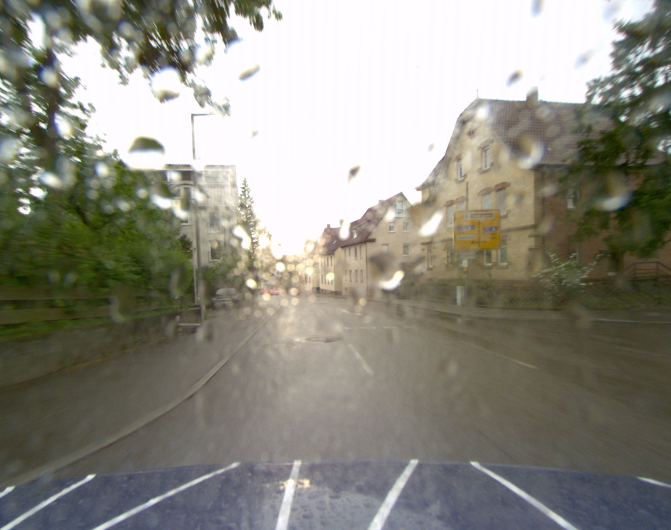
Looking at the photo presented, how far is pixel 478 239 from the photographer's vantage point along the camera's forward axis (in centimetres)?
1895

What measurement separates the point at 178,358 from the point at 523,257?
19.4 metres

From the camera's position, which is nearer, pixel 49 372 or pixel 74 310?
pixel 49 372

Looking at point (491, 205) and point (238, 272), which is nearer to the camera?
point (491, 205)

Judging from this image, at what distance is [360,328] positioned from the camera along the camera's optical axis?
39.4 feet

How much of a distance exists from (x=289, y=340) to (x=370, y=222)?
36.6 m

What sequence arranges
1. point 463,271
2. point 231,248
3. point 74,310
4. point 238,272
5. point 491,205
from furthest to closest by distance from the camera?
point 231,248 > point 238,272 > point 463,271 > point 491,205 > point 74,310

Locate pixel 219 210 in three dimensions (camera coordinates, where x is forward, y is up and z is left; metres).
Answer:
(33.00, 5.25, 11.44)

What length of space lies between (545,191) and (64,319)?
21854 mm

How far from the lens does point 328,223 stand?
7731 cm

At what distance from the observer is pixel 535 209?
784 inches

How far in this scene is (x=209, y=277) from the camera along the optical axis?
27.1m

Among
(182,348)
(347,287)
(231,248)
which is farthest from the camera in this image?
(347,287)

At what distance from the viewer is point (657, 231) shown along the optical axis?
12726 mm

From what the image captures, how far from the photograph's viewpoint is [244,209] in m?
34.5

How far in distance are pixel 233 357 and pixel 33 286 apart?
4.01m

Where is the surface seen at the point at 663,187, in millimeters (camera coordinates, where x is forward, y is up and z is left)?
(13691, 2671, -11379)

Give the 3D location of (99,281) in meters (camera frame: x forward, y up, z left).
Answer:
(6.91, -0.34, 5.10)

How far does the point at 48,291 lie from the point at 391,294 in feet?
98.7

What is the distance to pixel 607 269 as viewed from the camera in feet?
69.2

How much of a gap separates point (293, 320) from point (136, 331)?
27.5ft

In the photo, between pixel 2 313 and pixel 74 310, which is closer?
pixel 2 313

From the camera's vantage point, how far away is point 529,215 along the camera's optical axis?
66.6 feet
